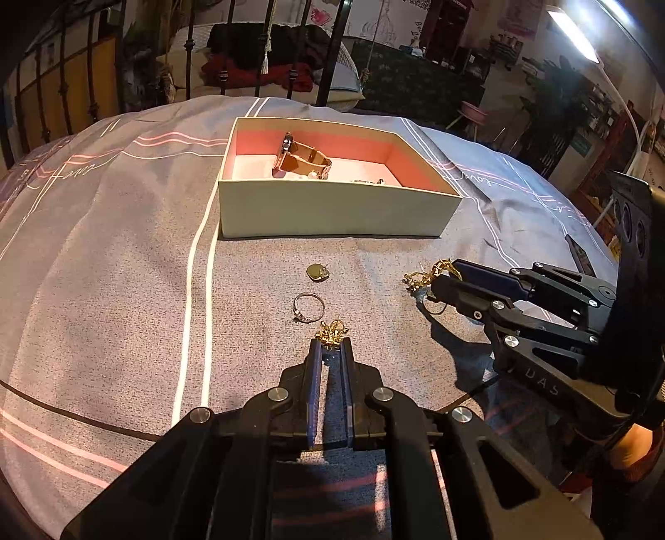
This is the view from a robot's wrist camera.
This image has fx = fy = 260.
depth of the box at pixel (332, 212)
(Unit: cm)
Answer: 18.0
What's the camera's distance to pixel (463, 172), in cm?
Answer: 34.7
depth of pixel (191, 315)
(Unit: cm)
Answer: 12.9
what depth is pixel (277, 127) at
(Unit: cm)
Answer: 24.3
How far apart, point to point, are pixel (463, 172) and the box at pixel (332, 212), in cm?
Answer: 29.7
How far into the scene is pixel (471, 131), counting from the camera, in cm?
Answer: 227.1
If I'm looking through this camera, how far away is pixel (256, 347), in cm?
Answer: 12.8
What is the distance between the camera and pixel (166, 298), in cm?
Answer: 13.1
